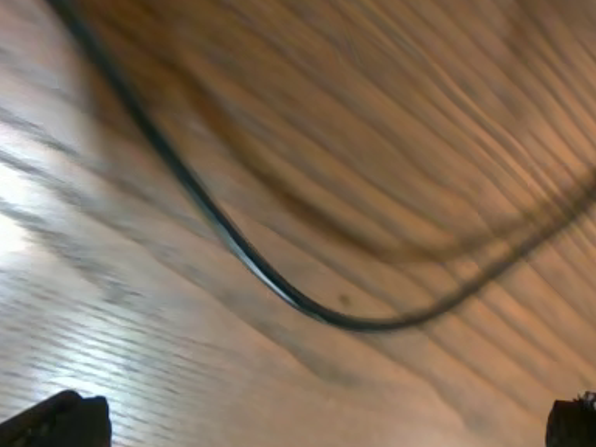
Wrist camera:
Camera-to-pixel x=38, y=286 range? 5.6 inches
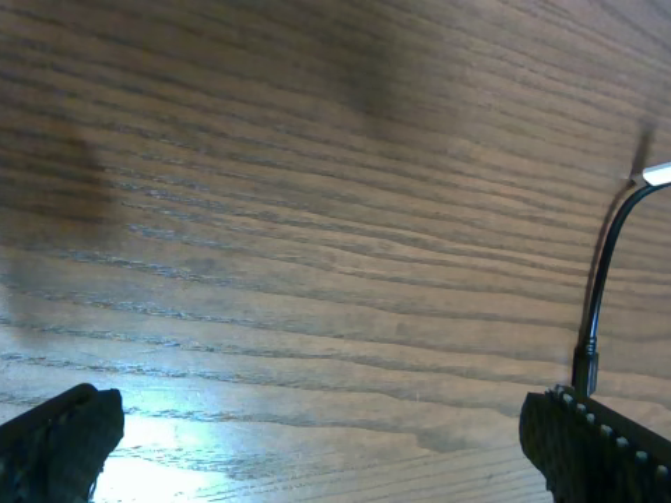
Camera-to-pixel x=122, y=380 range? 5.4 inches
